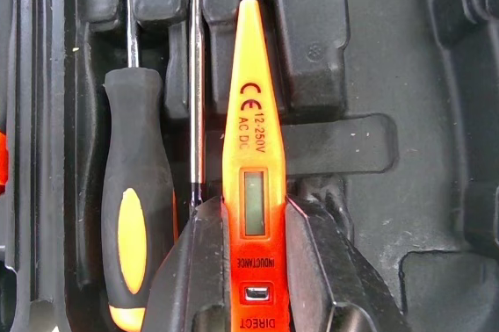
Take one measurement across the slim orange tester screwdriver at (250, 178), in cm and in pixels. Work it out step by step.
Actual size ≈ 1.7 cm
Edge pixels: (222, 179), (285, 177)
Size in pixels = √((285 − 222)² + (179 − 177)²) = 63 px
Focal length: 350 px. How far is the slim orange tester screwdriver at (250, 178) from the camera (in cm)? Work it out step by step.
Depth = focal length × actual size ÷ size in pixels = 350 × 1.7 ÷ 63 = 9.4 cm
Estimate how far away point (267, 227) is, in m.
0.092
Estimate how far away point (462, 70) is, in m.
0.104
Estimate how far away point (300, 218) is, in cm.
8.2
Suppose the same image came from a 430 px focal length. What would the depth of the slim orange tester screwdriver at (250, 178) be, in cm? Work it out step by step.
Depth = focal length × actual size ÷ size in pixels = 430 × 1.7 ÷ 63 = 11.6 cm
